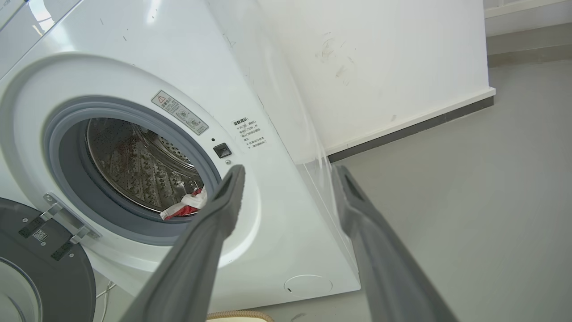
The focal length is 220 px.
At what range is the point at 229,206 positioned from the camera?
8.7 cm

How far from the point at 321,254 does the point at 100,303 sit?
1.140 m

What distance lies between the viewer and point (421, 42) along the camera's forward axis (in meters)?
0.742

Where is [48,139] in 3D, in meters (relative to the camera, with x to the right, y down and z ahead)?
(-0.406, -0.033, 0.362)

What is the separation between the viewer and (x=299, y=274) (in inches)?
19.41

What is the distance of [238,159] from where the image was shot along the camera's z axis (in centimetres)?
35.6

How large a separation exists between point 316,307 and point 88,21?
0.699 m

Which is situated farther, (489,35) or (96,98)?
(489,35)

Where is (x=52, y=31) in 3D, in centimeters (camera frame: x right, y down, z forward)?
(-28.6, -15.8, 25.5)

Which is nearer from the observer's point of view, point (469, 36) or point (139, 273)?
point (139, 273)

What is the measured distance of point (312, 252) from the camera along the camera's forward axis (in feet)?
1.461

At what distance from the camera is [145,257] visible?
1.731 ft

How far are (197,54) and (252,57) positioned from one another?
0.095 m

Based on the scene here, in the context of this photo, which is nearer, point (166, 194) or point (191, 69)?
point (191, 69)

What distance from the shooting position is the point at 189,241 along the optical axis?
2.76 inches

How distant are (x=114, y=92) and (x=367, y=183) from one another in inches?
30.60

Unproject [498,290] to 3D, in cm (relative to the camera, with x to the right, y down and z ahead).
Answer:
(42.8, 26.3, 41.2)

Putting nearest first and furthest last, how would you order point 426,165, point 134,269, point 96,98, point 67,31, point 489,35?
point 67,31
point 96,98
point 134,269
point 426,165
point 489,35

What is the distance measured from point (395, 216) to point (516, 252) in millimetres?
273

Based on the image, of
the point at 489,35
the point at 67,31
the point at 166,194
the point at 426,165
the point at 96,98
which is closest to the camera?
the point at 67,31

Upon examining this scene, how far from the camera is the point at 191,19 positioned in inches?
9.42

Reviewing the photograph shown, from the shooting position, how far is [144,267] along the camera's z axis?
0.526 metres

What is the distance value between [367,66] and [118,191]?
0.865 metres
